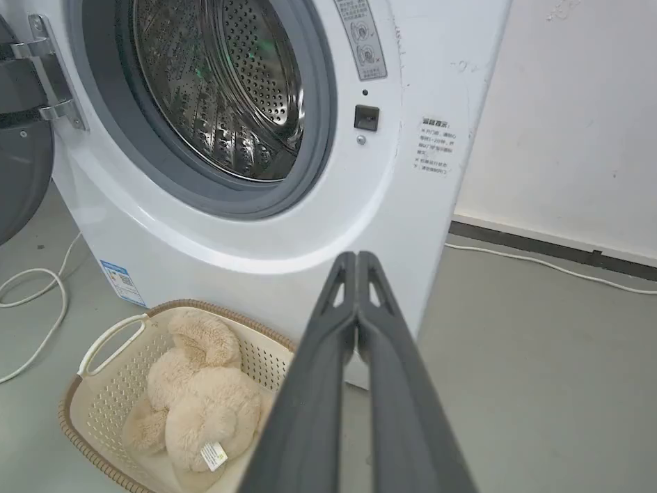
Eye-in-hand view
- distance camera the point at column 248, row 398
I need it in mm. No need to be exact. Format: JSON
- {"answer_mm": 485}
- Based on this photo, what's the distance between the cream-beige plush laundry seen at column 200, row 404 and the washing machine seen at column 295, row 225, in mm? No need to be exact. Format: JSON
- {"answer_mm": 275}
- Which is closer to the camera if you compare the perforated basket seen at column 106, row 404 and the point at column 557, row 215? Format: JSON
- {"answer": "perforated basket seen at column 106, row 404"}
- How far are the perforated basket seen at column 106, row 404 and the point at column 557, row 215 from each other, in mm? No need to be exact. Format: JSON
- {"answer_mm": 973}
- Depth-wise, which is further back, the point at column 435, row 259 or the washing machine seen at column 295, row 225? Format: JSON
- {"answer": "washing machine seen at column 295, row 225"}
